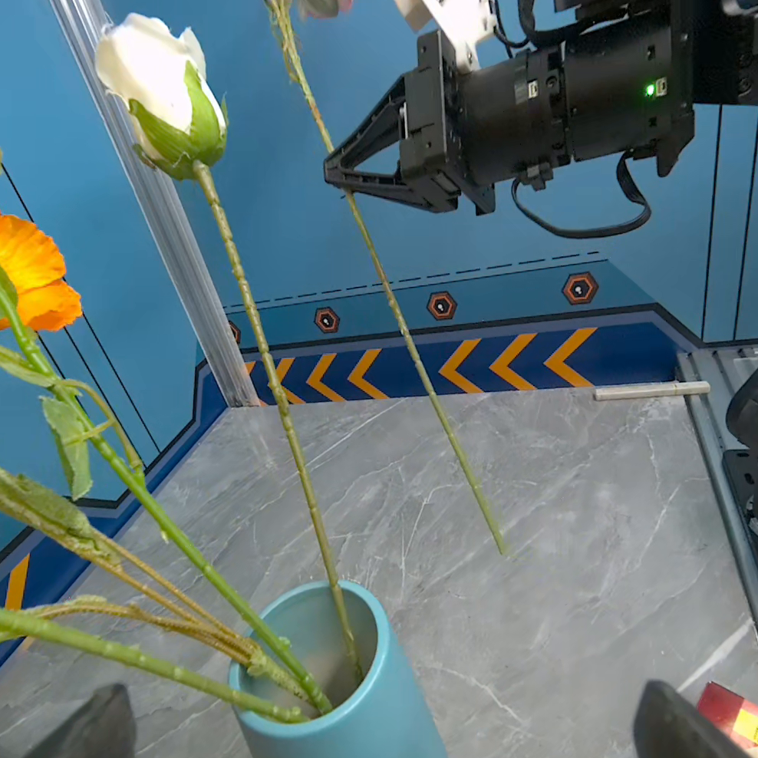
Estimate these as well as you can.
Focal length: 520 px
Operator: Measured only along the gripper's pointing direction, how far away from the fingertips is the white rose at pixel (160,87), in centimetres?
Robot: ~20.3 centimetres.
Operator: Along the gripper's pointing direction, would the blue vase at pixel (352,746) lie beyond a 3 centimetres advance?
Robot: Yes.
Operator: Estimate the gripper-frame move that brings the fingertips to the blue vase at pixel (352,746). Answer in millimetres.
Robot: Left: 11 millimetres; down: 110 millimetres; forward: 65 millimetres.
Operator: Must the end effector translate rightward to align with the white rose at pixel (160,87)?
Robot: No.
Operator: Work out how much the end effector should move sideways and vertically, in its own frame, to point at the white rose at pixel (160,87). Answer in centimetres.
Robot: Left: 9.5 centimetres; up: 10.7 centimetres.
